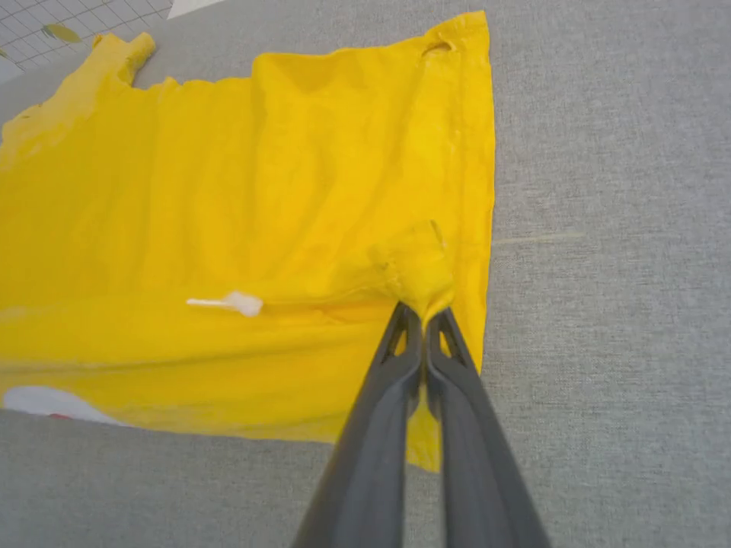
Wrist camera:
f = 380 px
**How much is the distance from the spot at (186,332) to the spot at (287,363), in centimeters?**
4.8 cm

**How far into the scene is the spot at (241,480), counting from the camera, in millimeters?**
190 mm

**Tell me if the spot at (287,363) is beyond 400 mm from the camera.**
No

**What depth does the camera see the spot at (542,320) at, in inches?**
6.2 in

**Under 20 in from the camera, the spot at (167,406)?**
Yes

